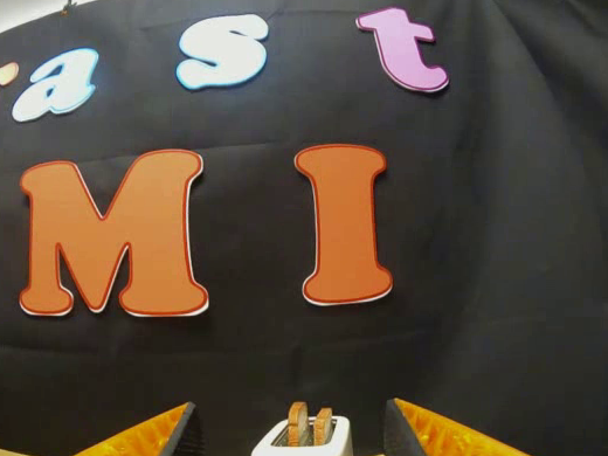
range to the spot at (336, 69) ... 0.754 m
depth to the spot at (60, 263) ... 0.565 m
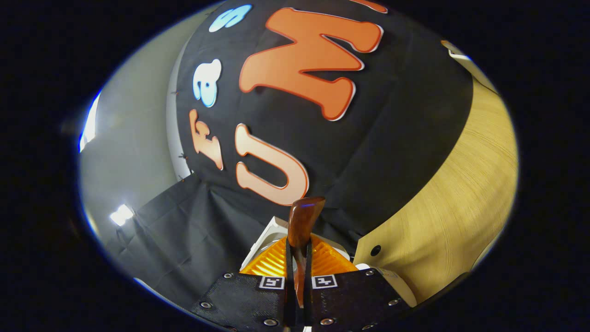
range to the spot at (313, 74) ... 0.282 m
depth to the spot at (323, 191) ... 0.468 m
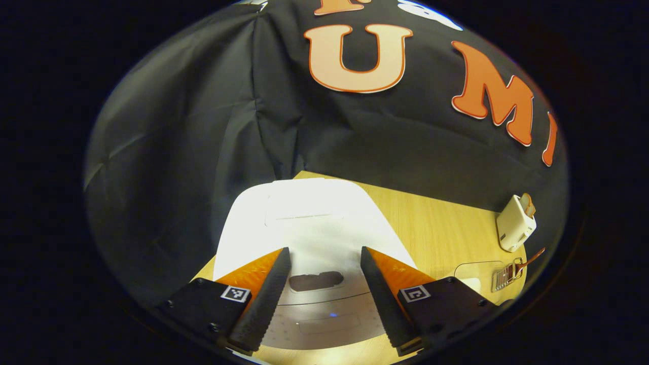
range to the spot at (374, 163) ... 0.335 m
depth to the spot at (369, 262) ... 0.123 m
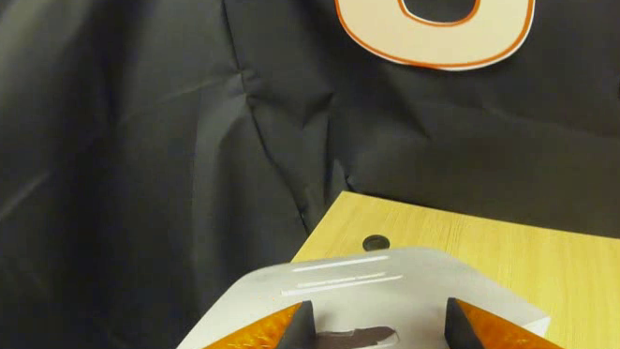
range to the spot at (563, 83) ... 0.195 m
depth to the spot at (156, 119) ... 0.455 m
